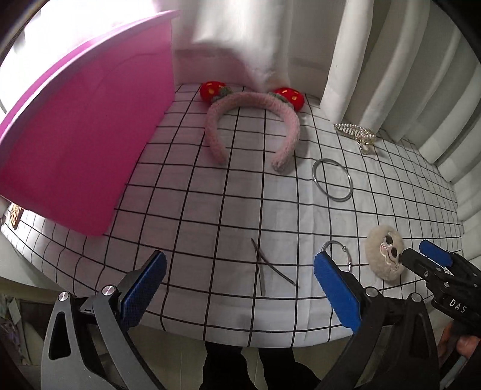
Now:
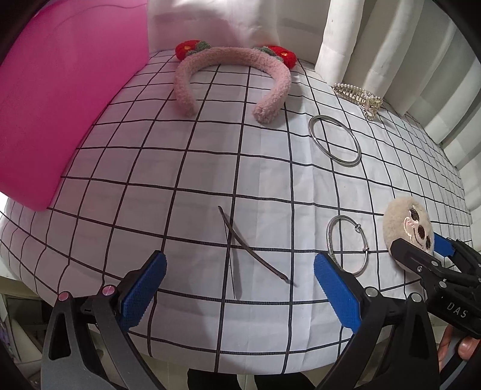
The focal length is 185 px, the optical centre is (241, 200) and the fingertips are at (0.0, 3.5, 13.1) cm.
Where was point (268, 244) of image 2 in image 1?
[282, 261]
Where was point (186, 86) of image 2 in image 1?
[217, 137]
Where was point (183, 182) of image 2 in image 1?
[224, 220]
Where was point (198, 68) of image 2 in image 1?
[223, 113]
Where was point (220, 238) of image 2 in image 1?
[251, 258]
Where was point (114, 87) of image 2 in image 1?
[150, 128]
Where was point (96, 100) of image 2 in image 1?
[136, 142]
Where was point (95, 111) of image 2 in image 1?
[136, 151]
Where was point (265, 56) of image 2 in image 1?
[278, 103]
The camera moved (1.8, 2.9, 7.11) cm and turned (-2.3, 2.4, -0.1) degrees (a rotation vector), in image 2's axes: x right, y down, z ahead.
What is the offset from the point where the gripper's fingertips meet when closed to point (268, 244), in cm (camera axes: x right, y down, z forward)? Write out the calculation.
In image 1: (282, 261)
Lens distortion: small
Without the rotation = (282, 261) rotated by (2.3, -2.4, 0.1) degrees = (273, 252)
Parallax in y = 252 − 244 = 8 px, too small to triangulate
Estimated depth ≈ 13.0 cm
Right of the camera = (x − centre x) × depth ÷ focal length = (268 − 241) × 13.0 ÷ 185 = 1.9 cm
Down from the camera = (y − centre y) × depth ÷ focal length = (244 − 200) × 13.0 ÷ 185 = 3.1 cm
Offset = (right, down, depth) − fingertips = (1.9, 3.1, 13.0) − (0.0, 3.5, 13.1) = (1.9, -0.4, -0.1) cm
Between the fingers? yes
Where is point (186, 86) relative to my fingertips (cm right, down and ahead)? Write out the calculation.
In image 1: (217, 137)
Lens distortion: too large to triangulate
Estimated depth ≈ 16.8 cm
Right of the camera ≈ -5.9 cm
Down from the camera ≈ -12.6 cm
Offset = (right, down, depth) − fingertips = (-5.9, -12.6, 16.8) − (0.0, 3.5, 13.1) = (-5.9, -16.1, 3.7) cm
Between the fingers? no
